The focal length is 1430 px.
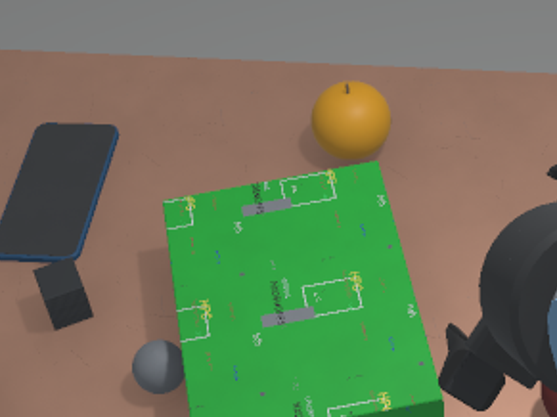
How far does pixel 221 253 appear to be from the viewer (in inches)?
41.65

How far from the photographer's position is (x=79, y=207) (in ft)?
3.898

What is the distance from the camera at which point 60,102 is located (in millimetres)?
1294

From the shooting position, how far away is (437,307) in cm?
108.2

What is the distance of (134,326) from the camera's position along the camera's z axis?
110.4 centimetres

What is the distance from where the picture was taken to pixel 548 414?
97.6 cm

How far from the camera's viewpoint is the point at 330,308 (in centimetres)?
100.9
